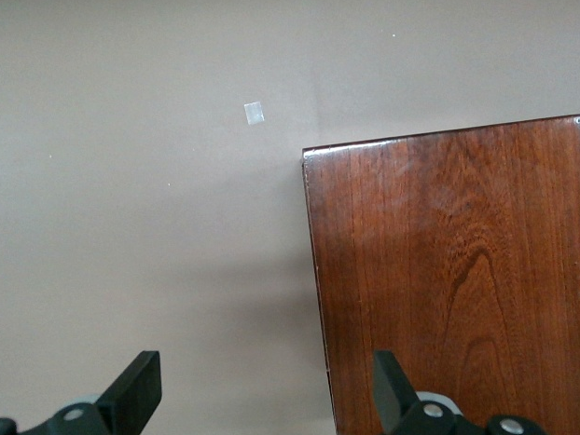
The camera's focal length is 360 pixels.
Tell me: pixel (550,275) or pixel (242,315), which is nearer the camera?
pixel (550,275)

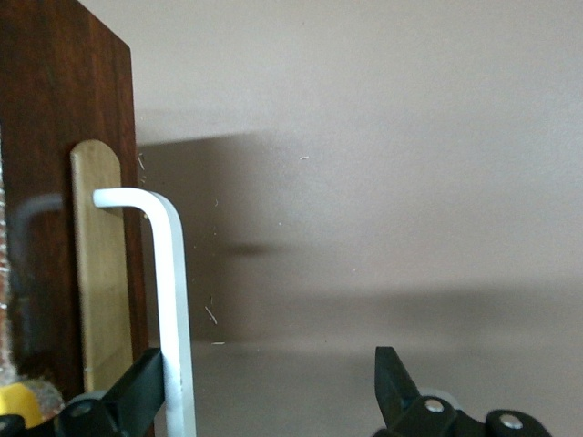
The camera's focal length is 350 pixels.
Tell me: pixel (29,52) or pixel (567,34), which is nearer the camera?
pixel (29,52)

